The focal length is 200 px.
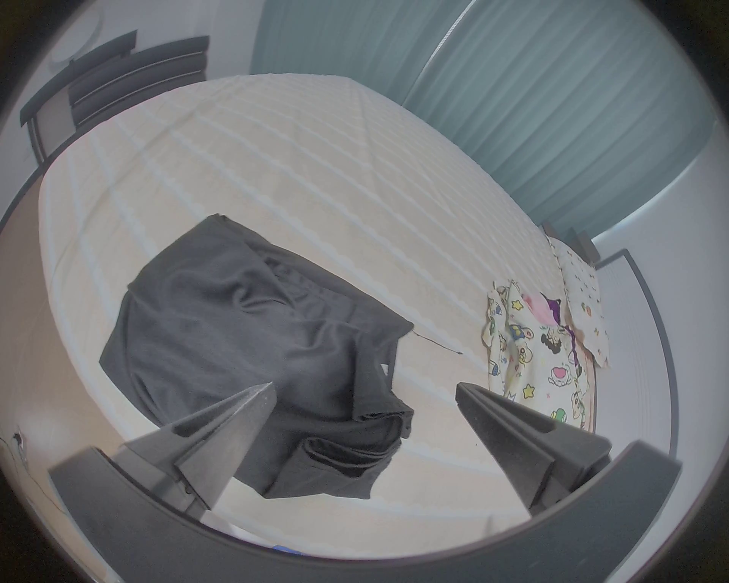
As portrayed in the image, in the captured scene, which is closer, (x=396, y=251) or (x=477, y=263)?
(x=396, y=251)

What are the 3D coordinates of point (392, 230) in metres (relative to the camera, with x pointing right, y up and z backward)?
(0.048, 0.101, -0.317)

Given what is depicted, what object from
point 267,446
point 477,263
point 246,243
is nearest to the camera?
point 267,446

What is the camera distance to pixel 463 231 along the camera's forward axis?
0.42 metres

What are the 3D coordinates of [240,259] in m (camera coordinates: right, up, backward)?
(-0.119, 0.032, -0.173)

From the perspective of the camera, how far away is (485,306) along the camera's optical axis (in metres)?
0.35

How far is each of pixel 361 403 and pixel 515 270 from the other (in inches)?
22.00

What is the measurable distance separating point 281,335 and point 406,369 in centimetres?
15.2

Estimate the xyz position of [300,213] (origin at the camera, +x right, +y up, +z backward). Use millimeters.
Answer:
(-87, 109, -258)

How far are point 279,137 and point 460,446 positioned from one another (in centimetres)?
60.9

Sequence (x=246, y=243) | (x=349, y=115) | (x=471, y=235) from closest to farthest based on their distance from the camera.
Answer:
(x=246, y=243)
(x=471, y=235)
(x=349, y=115)

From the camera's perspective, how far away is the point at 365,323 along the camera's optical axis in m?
0.21

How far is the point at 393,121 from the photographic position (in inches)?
23.85

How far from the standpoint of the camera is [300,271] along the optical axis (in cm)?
20.9

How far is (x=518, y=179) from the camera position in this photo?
103.1cm

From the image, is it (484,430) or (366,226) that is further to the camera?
(366,226)

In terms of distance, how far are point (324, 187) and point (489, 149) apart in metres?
1.40

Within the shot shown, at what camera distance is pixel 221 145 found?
249 mm

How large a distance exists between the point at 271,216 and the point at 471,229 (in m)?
0.45

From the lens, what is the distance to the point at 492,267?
41.7 cm

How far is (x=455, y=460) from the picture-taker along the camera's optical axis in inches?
7.95

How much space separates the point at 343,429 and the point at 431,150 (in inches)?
32.77

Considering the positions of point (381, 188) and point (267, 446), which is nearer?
point (267, 446)
